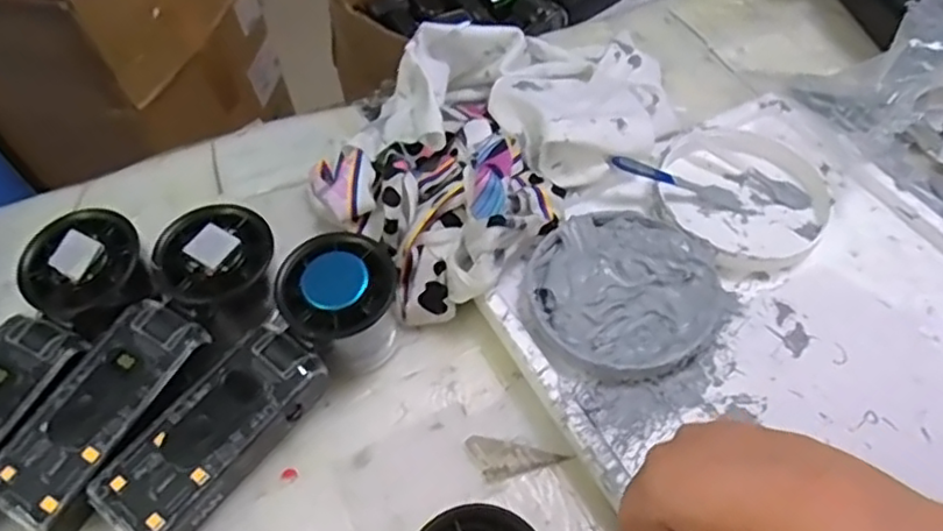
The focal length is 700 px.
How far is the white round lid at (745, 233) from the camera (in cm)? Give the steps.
Edge pixels: (661, 199), (831, 199)
Physical size ≈ 10.2 cm
Apparent size = 831 - 661 = 170 px
Distance from the camera = focal length * physical size / apparent size = 700 * 10.2 / 170 = 42.0 cm
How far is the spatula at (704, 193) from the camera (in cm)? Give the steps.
Edge pixels: (609, 163), (741, 205)
Physical size ≈ 8.3 cm
Apparent size = sqrt((741 - 609)^2 + (205 - 163)^2) = 139 px
Distance from the camera = focal length * physical size / apparent size = 700 * 8.3 / 139 = 41.8 cm
